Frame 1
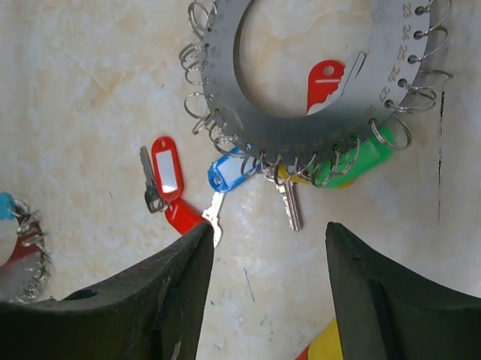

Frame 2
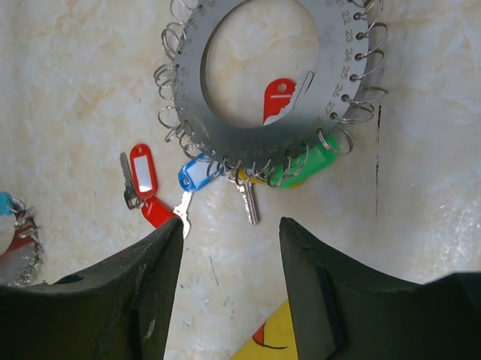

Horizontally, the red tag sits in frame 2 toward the left.
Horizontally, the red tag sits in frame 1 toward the left.
